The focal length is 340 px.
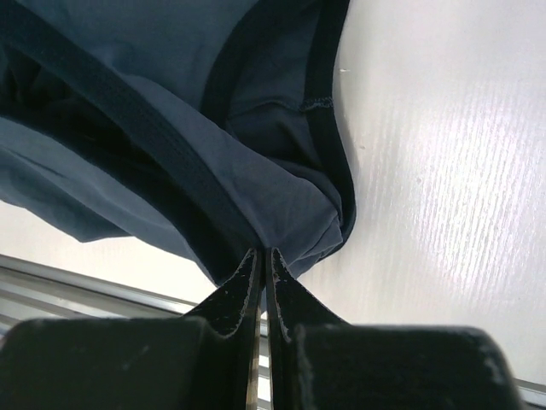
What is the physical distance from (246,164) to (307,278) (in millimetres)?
108

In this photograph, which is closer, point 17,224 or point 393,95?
point 393,95

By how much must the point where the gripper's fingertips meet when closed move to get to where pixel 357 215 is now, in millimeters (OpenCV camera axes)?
(58, -15, 63)

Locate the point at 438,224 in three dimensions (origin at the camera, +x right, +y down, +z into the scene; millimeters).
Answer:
(98, 10, 198)

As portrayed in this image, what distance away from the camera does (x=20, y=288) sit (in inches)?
13.38

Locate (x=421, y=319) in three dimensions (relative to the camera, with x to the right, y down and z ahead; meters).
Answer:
(0.095, 0.071, 0.212)

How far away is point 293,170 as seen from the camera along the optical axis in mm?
200

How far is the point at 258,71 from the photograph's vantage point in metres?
0.201

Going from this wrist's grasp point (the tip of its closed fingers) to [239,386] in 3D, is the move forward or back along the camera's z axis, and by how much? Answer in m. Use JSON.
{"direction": "back", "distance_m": 0.093}

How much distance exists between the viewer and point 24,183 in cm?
23.8

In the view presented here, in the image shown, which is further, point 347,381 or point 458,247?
point 458,247

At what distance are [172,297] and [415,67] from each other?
0.789 ft

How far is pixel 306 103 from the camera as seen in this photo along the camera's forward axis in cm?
19.3

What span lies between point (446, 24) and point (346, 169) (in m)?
0.093

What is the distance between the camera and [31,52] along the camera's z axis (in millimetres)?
133

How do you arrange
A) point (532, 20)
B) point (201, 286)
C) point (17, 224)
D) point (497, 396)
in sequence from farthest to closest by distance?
point (17, 224) > point (201, 286) > point (532, 20) > point (497, 396)

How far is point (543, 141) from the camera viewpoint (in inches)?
6.80

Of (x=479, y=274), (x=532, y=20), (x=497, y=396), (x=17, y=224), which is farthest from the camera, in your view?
(x=17, y=224)

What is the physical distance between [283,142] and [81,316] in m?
0.263

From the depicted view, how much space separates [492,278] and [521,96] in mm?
102

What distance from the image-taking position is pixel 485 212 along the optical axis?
0.188 m

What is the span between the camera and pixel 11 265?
0.339 metres

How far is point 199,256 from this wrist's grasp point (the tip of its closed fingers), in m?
0.040

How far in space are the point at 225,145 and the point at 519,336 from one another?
7.92 inches

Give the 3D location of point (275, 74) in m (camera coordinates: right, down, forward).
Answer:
(0.002, -0.079, 0.199)

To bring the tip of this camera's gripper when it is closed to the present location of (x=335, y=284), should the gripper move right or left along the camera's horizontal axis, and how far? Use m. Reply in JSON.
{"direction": "right", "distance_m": 0.046}
